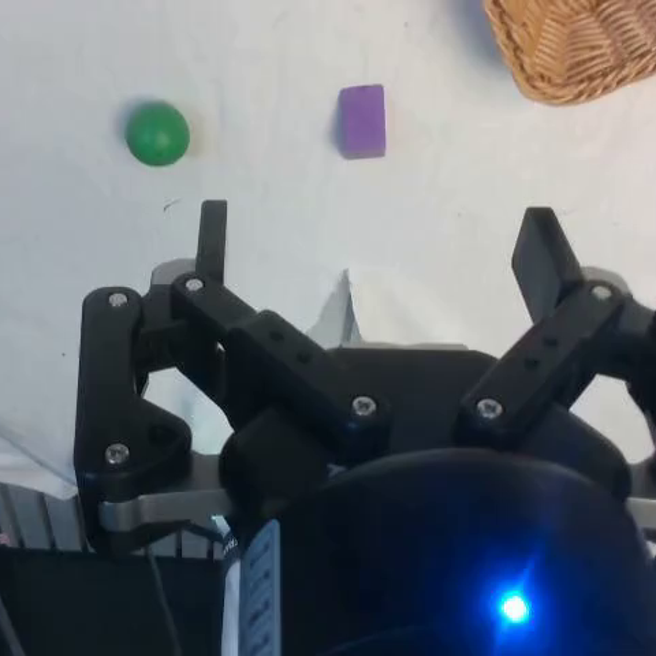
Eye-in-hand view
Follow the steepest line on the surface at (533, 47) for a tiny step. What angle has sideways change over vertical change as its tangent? ~44 degrees.
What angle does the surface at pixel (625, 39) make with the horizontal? ~44 degrees.
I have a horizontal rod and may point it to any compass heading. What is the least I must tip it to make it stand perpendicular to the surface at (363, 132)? ~49 degrees.
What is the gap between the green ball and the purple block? ~4 inches.
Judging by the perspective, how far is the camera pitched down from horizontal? ~43 degrees.
